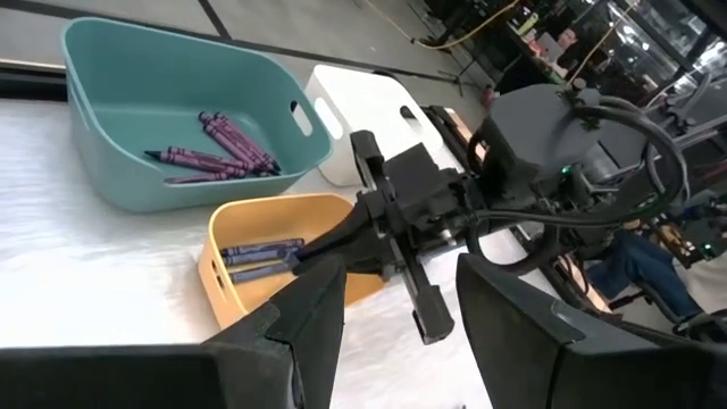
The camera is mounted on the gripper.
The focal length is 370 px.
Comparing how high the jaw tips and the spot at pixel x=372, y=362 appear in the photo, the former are higher.
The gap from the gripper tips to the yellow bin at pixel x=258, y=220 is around 23.2 centimeters.
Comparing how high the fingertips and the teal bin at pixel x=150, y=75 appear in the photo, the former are lower.
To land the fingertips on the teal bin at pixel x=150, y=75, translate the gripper 20.8 centimeters left, 5.6 centimeters up and 25.6 centimeters forward.
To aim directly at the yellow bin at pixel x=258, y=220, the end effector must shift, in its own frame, down.
